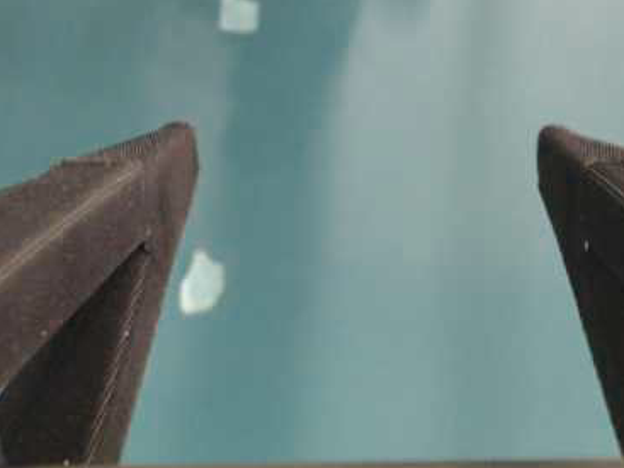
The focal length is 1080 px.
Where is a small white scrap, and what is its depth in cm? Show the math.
Pixel: (204, 279)
Edges: (190, 313), (213, 260)
Apparent span = √((213 - 190)² + (313 - 260)²) = 58 px
True span ≈ 1.6 cm
Depth = focal length · true span / apparent span = 1080 · 1.6 / 58 = 29.8 cm
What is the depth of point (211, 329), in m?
0.30
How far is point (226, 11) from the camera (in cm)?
35.3
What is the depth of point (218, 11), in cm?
35.2
